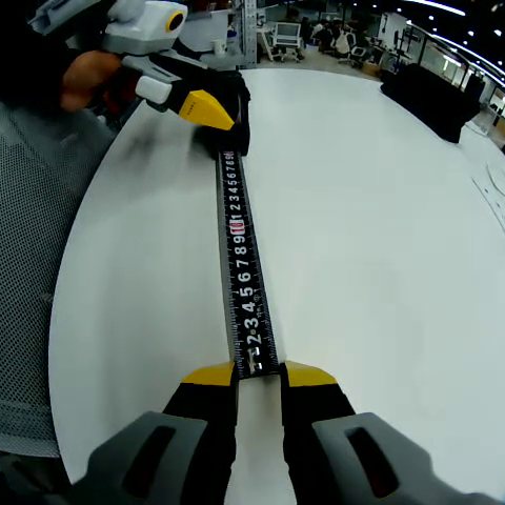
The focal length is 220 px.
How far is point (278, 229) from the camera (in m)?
0.171
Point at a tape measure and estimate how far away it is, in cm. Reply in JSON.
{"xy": [247, 312], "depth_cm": 13.1}
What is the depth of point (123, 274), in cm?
15.7
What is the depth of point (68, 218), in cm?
20.3
